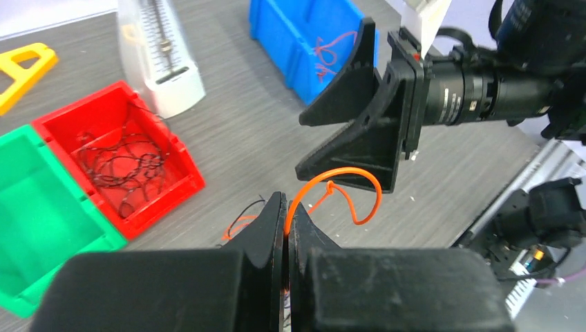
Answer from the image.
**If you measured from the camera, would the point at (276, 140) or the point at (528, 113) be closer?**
the point at (528, 113)

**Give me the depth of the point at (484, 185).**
0.566 m

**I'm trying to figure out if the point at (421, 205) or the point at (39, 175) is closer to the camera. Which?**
the point at (39, 175)

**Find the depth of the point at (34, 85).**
0.461 m

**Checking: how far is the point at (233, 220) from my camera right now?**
0.437 m

